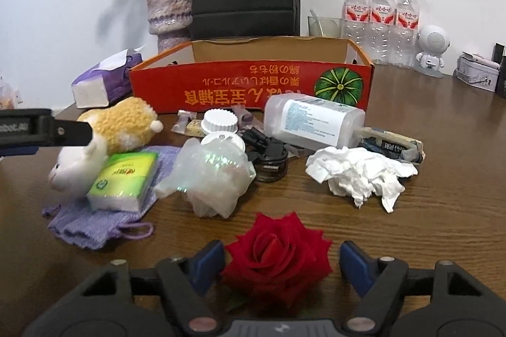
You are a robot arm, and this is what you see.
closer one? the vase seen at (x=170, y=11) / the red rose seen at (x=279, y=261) the red rose
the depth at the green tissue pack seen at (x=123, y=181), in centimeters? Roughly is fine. 19 centimeters
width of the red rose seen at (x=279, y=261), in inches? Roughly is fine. 2 inches
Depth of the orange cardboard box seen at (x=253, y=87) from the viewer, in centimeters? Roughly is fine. 31 centimeters
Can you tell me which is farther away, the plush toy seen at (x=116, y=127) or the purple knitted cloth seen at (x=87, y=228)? the plush toy
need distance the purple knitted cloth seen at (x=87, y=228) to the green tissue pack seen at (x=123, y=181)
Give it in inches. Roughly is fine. 2 inches
